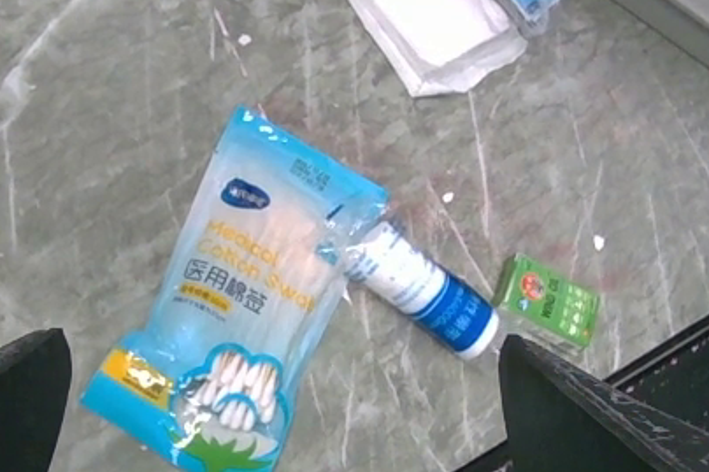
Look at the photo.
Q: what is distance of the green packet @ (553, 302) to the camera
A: 41.6 cm.
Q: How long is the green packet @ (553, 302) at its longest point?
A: 5.9 cm.
